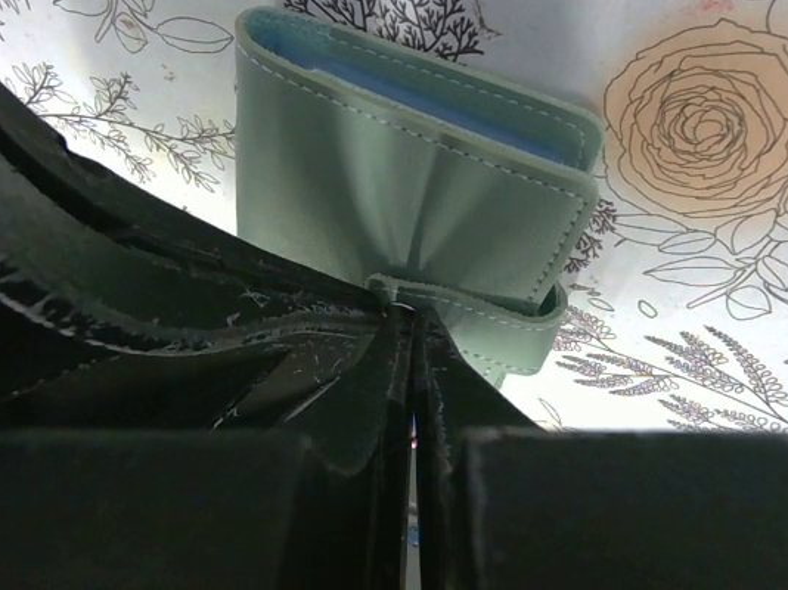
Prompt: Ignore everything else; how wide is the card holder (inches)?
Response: 2.9 inches.

